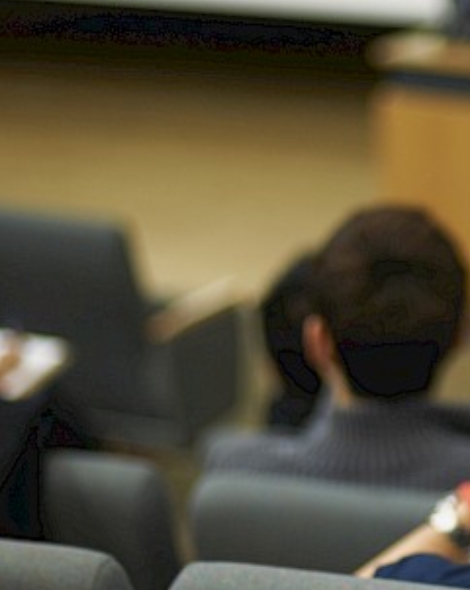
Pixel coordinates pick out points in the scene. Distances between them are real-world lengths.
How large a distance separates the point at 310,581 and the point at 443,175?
3673 millimetres

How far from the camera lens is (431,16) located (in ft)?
24.7

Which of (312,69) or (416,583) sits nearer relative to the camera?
(416,583)

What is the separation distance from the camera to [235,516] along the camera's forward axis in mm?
2314

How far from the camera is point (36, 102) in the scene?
803cm

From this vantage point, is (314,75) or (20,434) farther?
(314,75)

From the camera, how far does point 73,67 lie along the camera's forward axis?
8517 millimetres

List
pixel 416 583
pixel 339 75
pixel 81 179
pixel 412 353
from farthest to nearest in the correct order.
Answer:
1. pixel 339 75
2. pixel 81 179
3. pixel 412 353
4. pixel 416 583

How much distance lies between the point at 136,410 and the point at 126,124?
3.66m

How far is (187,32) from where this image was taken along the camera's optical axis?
341 inches

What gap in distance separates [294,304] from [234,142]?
4.24 meters

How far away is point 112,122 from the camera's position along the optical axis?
7743 mm

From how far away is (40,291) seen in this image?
4.11m

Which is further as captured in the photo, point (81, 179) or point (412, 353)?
point (81, 179)

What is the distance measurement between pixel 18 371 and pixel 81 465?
567mm

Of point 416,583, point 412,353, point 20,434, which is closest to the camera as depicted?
point 416,583

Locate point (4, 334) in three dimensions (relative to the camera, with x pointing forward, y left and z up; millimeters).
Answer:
(3517, 480, -82)

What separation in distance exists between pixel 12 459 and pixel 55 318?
1.13 m

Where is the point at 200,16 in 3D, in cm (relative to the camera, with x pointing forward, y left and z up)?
(854, 17, 141)

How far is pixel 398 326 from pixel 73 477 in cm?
58

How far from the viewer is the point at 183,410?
4190 millimetres

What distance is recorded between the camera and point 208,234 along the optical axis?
6309 mm

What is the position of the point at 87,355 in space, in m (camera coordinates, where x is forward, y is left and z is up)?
(4.21, 0.37, -0.15)
